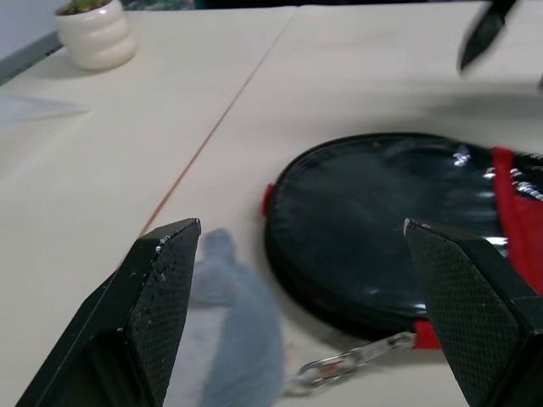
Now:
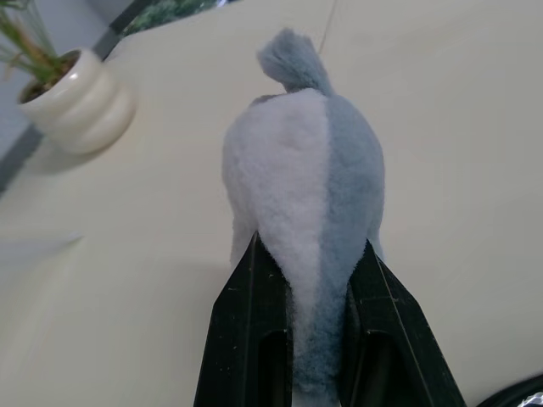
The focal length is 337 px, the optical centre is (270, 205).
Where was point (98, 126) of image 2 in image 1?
[108, 52]
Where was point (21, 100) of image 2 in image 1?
[52, 15]
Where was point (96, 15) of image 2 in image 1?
out of view
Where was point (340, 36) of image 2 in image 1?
[288, 41]
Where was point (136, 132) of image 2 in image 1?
[134, 65]
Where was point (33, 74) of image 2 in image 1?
out of view
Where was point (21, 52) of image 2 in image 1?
out of view
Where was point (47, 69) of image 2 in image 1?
[82, 0]
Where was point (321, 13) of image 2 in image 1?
[280, 29]
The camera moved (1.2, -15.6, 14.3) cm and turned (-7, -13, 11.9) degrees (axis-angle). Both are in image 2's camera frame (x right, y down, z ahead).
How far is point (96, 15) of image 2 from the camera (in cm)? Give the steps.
Match in image 1: out of view, so can't triangulate
Estimated depth ≈ 78.2 cm
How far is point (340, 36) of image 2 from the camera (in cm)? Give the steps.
Match in image 1: (288, 41)
Lens distortion: small
Without the rotation = (288, 41) rotated by (7, 13, -11.9) degrees = (328, -28)
Parallax in y = -28 - 36 = -64 px
Pixels from centre = -28 - 205 = -233 px
Depth = (focal length × move down - pixels from centre × move ahead) / parallax = (337 × (-15.6) - (-233) × 14.3) / (-64) = (-5257.2 - (-3331.9)) / (-64) = -1925.3 / (-64) = 30.1 cm
